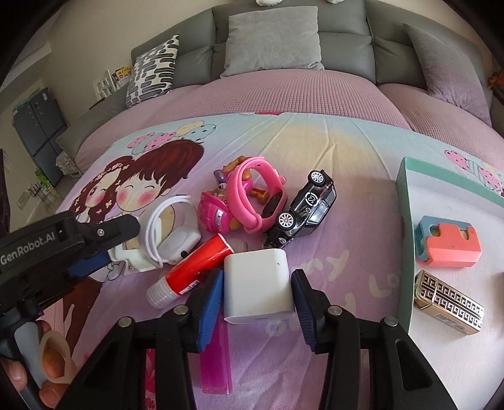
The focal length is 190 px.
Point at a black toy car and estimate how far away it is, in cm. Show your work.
Pixel: (302, 208)
Edge pixels: (289, 205), (318, 226)
Size in pixels = sqrt((318 - 289)^2 + (226 - 205)^2) = 36 px
Actual size ≈ 2.5 cm
Depth = focal length * actual size / size in pixels = 190 * 2.5 / 36 = 13.2 cm
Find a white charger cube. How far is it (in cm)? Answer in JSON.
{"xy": [257, 278], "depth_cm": 11.0}
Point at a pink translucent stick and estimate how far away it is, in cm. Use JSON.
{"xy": [217, 356], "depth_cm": 9.8}
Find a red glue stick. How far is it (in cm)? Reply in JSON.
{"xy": [195, 268], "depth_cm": 12.4}
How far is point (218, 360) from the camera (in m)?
0.096
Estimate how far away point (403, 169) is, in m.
0.128
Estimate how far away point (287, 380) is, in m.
0.088
